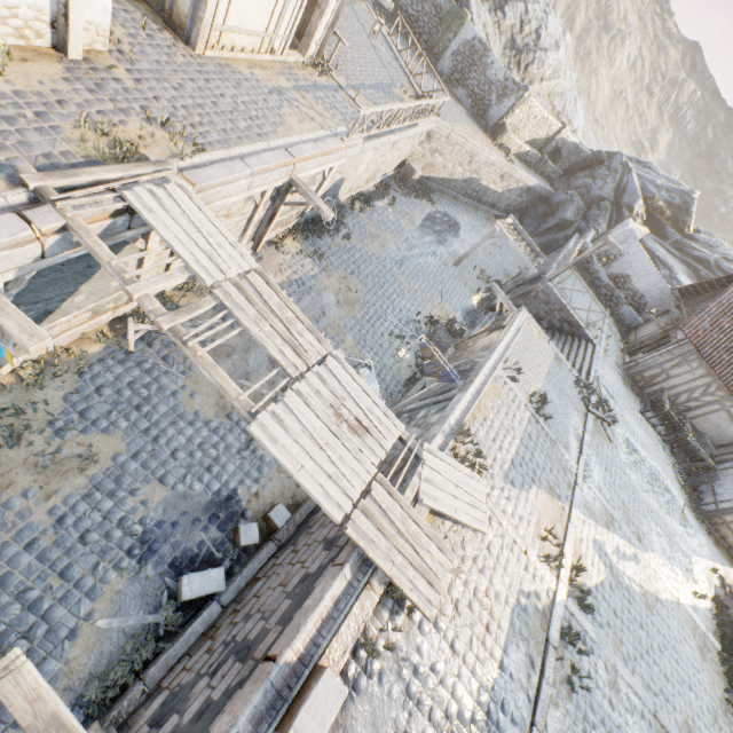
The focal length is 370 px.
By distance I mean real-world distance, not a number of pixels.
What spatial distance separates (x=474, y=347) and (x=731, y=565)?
1377 cm

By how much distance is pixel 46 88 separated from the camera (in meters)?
6.31

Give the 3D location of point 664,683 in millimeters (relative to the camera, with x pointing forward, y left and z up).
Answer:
(8766, -7136, -7574)

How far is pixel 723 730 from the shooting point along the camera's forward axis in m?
9.28

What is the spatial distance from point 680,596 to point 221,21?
20.6 meters

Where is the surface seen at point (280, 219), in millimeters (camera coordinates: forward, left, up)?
(12180, 2874, 4891)

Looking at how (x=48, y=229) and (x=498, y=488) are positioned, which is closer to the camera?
(x=48, y=229)

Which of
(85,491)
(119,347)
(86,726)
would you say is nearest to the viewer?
(86,726)

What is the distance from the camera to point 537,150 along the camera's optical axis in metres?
28.9

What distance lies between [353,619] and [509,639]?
3.52m

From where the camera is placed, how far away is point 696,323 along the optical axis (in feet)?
52.9

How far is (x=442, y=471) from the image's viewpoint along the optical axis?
289 inches

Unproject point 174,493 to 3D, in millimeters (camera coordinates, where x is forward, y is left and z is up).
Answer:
(7551, 3952, -2607)

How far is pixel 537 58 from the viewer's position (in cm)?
2897

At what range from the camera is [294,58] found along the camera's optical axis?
1248cm

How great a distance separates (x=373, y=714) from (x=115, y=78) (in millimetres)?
11847

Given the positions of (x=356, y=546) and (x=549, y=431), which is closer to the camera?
(x=356, y=546)

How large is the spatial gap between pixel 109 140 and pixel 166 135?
1.22 meters

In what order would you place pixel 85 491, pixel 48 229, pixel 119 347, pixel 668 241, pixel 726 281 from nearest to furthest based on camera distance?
pixel 48 229, pixel 85 491, pixel 119 347, pixel 726 281, pixel 668 241

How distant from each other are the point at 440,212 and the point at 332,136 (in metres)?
12.6

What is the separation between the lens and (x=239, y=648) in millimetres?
5500

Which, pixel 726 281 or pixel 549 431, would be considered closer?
pixel 549 431

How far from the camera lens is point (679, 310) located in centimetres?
1972
